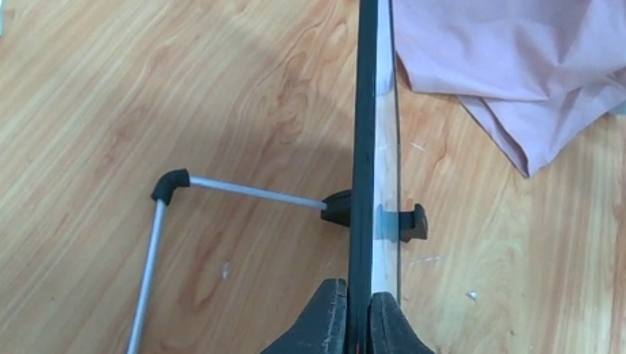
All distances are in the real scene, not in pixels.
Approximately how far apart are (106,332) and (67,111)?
12.9 cm

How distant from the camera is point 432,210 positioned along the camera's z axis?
415mm

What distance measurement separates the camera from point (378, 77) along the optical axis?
17.1 cm

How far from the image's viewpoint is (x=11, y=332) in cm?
28.3

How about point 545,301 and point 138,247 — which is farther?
point 545,301

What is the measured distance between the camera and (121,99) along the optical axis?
14.28 inches

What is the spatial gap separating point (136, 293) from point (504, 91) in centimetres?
32.3

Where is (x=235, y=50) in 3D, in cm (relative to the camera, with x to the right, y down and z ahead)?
(-5.2, -8.5, 41.2)

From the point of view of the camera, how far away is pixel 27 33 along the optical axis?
360 millimetres

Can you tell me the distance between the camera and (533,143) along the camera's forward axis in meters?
0.472

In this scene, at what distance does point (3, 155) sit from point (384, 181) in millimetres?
228

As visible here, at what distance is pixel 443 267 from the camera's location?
0.396 metres

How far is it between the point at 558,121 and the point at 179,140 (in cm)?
31.2

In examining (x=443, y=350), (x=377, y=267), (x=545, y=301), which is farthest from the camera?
(x=545, y=301)

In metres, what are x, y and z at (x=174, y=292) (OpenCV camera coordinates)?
(-0.075, 0.063, 0.320)

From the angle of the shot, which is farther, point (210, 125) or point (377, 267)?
point (210, 125)

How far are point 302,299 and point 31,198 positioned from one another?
0.512ft

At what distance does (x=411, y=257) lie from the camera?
39.0cm

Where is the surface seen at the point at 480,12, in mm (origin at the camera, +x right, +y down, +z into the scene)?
(141, -137, 491)

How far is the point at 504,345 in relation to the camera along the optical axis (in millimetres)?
385

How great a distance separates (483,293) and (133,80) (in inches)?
10.60

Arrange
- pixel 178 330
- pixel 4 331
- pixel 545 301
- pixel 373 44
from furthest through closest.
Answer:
pixel 545 301
pixel 178 330
pixel 4 331
pixel 373 44

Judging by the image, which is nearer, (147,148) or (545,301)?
(147,148)
